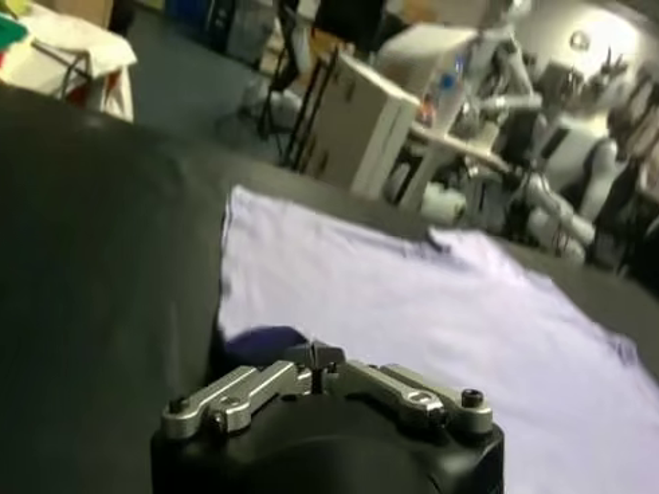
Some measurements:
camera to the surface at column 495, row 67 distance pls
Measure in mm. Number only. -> 2735
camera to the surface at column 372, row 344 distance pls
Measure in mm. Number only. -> 411
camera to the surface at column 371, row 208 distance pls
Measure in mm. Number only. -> 707
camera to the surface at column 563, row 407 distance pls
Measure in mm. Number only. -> 452
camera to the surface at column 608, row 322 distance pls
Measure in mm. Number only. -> 706
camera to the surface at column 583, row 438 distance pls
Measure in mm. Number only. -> 424
